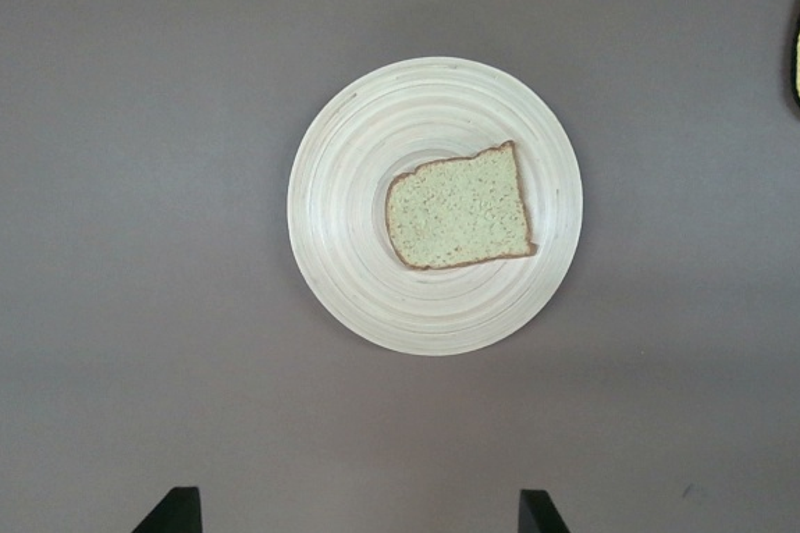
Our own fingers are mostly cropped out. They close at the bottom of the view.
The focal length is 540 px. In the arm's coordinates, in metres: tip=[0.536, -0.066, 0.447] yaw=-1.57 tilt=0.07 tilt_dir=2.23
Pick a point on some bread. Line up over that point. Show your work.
Bread: pixel (455, 210)
Where the gripper would land: (407, 322)
Gap right in the image ≈ 0.052 m
Gap up in the image ≈ 0.118 m
Image right, in the arm's axes = (cos(yaw), sin(yaw)) = (cos(-1.57), sin(-1.57)) = (0.001, -1.000)
Image up, in the arm's axes = (-sin(yaw), cos(yaw)) = (1.000, 0.001)
Move = gap right · image right + gap up · image up = 0.052 · (0.001, -1.000) + 0.118 · (1.000, 0.001) = (0.118, -0.052) m
Target = tip + move = (0.536, -0.066) + (0.118, -0.052) = (0.654, -0.118) m
Distance to move = √(0.118² + (-0.052)²) = 0.129 m
Lined up before the move (within 0.02 m)? 0.129 ≥ 0.02, so no
